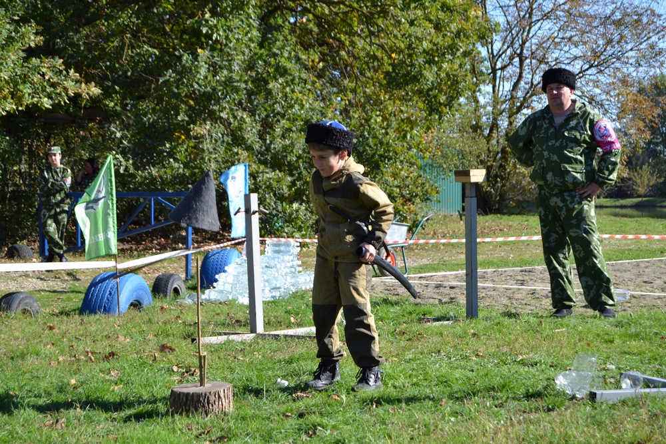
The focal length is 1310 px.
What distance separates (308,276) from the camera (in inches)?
673

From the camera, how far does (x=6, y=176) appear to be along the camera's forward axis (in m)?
31.4

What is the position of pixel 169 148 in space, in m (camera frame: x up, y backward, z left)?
(1.41, -25.17, 3.14)

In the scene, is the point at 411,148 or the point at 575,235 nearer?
the point at 575,235

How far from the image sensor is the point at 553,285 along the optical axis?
12330mm

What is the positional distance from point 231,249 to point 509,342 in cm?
836

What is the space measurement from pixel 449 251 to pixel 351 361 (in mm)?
19506

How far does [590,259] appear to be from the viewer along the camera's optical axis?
11898mm

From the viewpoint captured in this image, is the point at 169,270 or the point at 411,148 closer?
the point at 169,270

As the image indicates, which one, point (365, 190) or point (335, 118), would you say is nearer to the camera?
point (365, 190)

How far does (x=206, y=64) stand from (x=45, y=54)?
360cm

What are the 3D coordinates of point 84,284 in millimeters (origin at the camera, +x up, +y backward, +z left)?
(-925, -19328, 3664)

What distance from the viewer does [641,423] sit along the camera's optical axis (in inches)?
242

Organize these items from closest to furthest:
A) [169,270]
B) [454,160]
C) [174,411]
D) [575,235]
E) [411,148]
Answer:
1. [174,411]
2. [575,235]
3. [169,270]
4. [411,148]
5. [454,160]

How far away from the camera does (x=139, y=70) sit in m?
26.6

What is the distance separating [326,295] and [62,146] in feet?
90.8

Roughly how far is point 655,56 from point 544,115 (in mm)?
42892

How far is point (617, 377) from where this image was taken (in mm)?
8021

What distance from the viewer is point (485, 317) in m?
12.2

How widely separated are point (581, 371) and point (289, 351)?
3.17 metres

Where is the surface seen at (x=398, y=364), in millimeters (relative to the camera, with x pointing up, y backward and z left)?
(-989, -9080, -455)

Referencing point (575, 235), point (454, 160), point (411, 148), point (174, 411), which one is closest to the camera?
point (174, 411)

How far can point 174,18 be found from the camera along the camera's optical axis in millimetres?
26578
